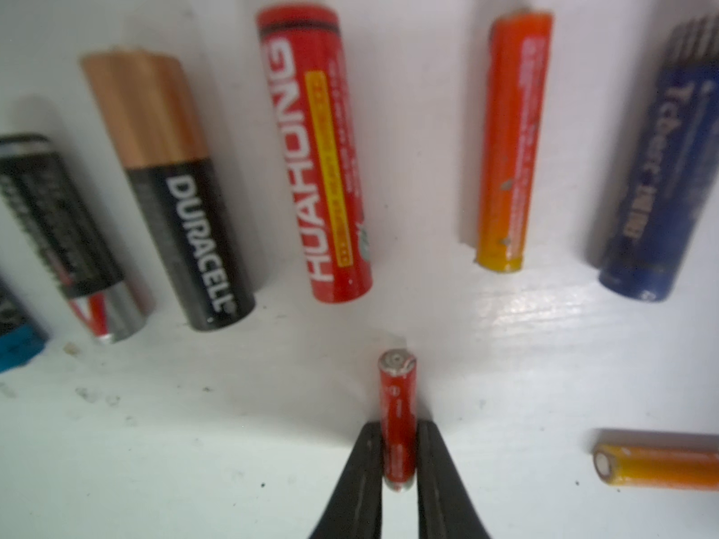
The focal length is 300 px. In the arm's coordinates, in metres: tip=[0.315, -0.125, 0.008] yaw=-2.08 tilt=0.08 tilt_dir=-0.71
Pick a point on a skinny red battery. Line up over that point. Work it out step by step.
Skinny red battery: pixel (397, 405)
Going straight down, the gripper lands at: (403, 437)
Gap right in the image ~ -0.002 m
Gap up in the image ~ 0.020 m
Image right, in the arm's axes = (cos(yaw), sin(yaw)) = (cos(-2.08), sin(-2.08)) = (-0.487, -0.873)
Image up, in the arm's axes = (-sin(yaw), cos(yaw)) = (0.873, -0.487)
Move = gap right * image right + gap up * image up = -0.002 * (-0.487, -0.873) + 0.020 * (0.873, -0.487) = (0.018, -0.008) m
New position = tip + move = (0.315, -0.125) + (0.018, -0.008) = (0.333, -0.133) m
Distance to move = sqrt(0.018**2 + (-0.008)**2) = 0.01970 m
Lined up to begin with (within 0.02 m)? 0.01970 < 0.02, so yes
